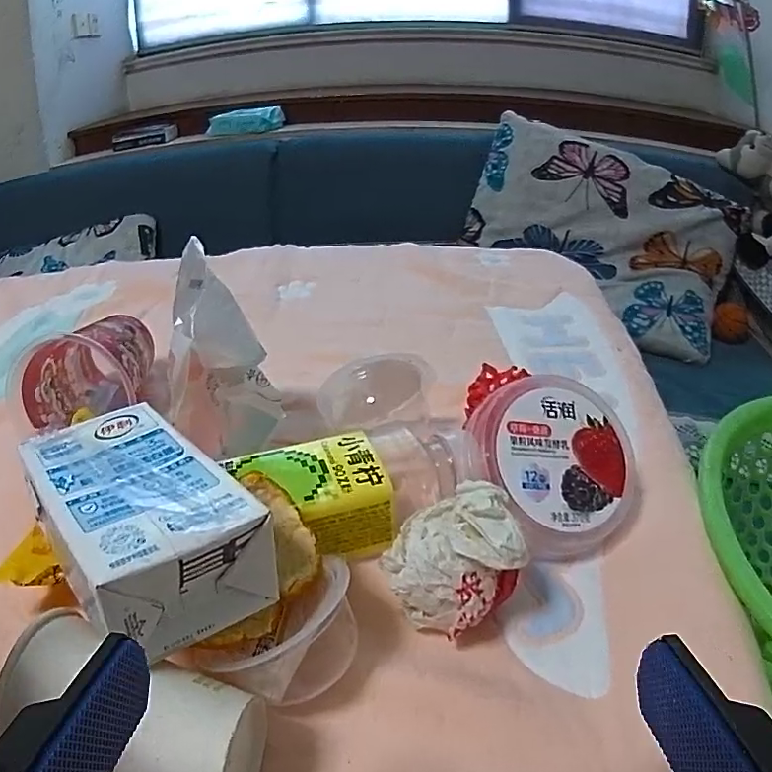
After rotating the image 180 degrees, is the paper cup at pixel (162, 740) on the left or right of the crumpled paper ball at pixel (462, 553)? right
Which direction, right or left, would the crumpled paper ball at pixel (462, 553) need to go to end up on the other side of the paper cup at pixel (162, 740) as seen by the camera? left
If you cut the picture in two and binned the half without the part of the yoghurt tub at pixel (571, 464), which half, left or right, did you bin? left
